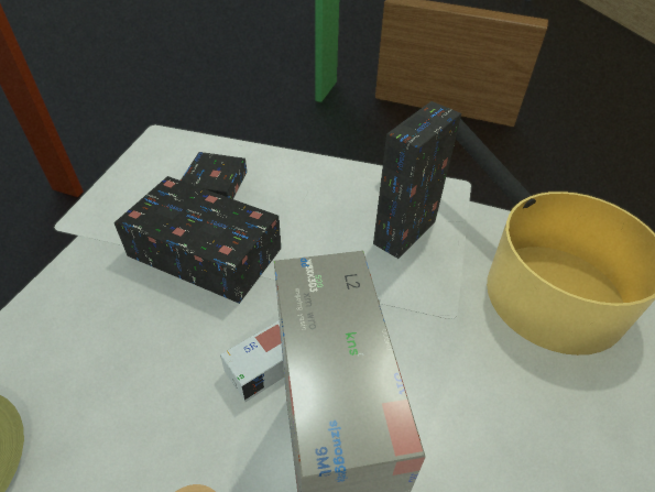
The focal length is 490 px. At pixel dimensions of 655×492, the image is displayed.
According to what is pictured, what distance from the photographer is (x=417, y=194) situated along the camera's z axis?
1.879 feet

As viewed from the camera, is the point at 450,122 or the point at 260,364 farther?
the point at 450,122

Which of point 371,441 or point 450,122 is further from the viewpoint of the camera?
point 450,122

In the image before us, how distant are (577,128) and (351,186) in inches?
75.37

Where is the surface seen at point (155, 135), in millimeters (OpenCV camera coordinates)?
(-285, -183, 815)

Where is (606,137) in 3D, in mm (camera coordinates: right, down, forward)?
(1253, -490, 2182)

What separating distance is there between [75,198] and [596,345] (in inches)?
71.35

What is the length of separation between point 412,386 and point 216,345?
21.7 cm

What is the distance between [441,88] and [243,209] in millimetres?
1853

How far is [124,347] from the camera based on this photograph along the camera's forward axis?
0.539m

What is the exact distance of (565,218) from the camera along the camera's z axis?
611 mm

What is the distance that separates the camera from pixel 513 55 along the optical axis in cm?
200.7

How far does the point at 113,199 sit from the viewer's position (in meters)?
0.704

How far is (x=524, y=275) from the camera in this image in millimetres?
509

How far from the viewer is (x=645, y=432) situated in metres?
0.483

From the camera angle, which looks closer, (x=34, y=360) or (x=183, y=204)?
(x=34, y=360)

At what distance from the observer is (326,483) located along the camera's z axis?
257 millimetres

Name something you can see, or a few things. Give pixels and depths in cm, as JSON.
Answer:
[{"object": "box", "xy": [200, 237], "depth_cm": 57.1}, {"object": "pot", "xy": [570, 260], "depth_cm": 63.4}]
